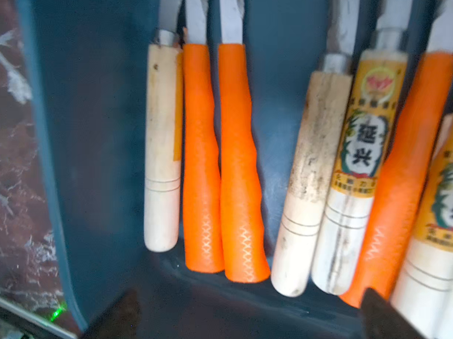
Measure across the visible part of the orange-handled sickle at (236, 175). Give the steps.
Actual size ≈ 14.4 cm
Edge pixels: (223, 44), (248, 282)
Size in pixels = √((248 - 223)² + (282 - 44)²) = 239 px
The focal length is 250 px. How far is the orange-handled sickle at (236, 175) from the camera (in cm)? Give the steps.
Depth = focal length · actual size / size in pixels = 250 · 14.4 / 239 = 15.1 cm
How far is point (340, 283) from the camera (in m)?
0.14
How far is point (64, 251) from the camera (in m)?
0.13
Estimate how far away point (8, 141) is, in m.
0.22
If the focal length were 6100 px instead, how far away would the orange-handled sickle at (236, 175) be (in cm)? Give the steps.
Depth = focal length · actual size / size in pixels = 6100 · 14.4 / 239 = 367.5 cm
